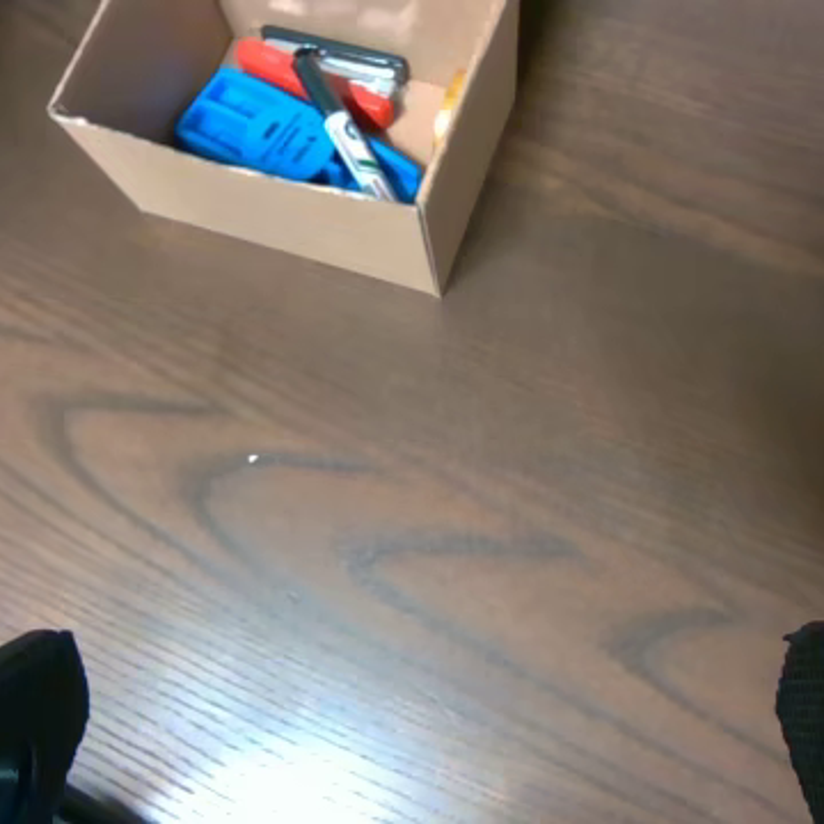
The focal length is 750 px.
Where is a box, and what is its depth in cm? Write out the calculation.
Location: (152, 53)
Opposite edges: (85, 36), (493, 152)
Apparent size = sqrt((493 - 85)**2 + (152 - 36)**2) = 424 px
Physical size ~ 21.1 cm
Distance = focal length * physical size / apparent size = 750 * 21.1 / 424 = 37.3 cm
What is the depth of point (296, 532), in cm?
38.8
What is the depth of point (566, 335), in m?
0.40
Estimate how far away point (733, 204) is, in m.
0.41
